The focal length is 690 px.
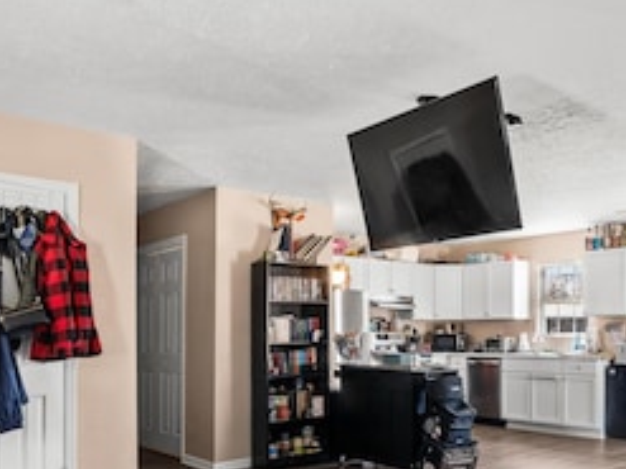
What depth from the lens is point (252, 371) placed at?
244 inches

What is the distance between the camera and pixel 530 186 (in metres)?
5.68

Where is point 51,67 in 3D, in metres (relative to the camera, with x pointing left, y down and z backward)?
(1.17, -0.77, -3.78)

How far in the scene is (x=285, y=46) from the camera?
3.31 meters

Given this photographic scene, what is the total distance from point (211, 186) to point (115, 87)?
2.27m

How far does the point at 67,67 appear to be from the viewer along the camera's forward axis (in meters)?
3.76

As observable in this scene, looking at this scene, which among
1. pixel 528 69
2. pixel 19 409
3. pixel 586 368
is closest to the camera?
pixel 528 69

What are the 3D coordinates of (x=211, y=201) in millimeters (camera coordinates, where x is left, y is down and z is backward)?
(786, -251, -6345)

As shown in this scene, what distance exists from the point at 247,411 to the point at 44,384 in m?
1.99

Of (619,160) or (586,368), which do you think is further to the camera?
(586,368)

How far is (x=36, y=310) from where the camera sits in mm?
4311

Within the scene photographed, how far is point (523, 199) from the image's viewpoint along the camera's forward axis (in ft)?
20.3

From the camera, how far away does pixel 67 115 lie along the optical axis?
457cm

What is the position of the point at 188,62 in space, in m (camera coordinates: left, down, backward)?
(0.53, -0.79, -3.59)

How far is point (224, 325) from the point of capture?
20.2 ft

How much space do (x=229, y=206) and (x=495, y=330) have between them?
4.14 m

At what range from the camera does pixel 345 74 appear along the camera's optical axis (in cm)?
357

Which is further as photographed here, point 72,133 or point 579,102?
point 72,133

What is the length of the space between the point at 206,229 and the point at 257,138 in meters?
1.80

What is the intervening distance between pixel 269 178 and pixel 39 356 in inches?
88.9

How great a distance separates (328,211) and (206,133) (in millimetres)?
2221

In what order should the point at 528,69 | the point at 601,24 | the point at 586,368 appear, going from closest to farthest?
1. the point at 601,24
2. the point at 528,69
3. the point at 586,368

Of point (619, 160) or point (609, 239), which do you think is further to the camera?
point (609, 239)
